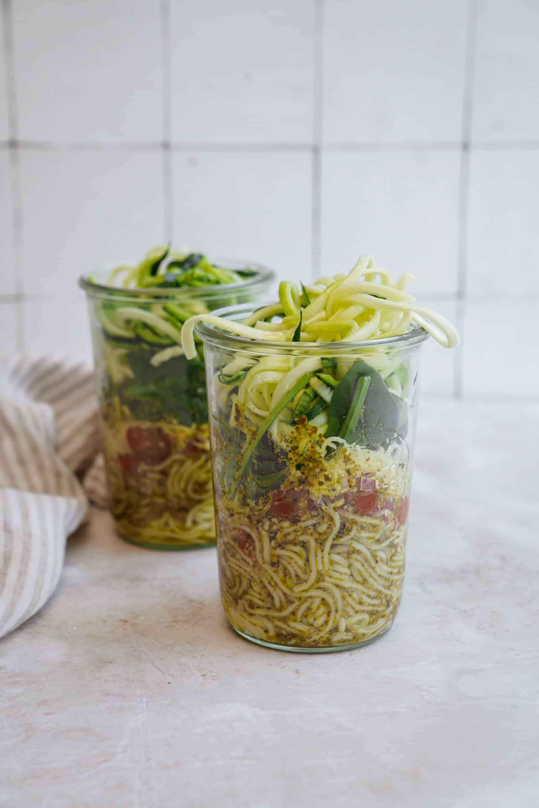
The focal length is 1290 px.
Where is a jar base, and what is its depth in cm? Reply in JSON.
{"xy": [311, 650], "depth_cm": 62.8}
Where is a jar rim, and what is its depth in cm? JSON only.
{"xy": [290, 347], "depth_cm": 58.5}
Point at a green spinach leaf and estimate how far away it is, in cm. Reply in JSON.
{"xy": [371, 410], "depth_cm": 59.1}
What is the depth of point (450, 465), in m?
0.89
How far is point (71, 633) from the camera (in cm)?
66.1
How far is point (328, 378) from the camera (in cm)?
58.6
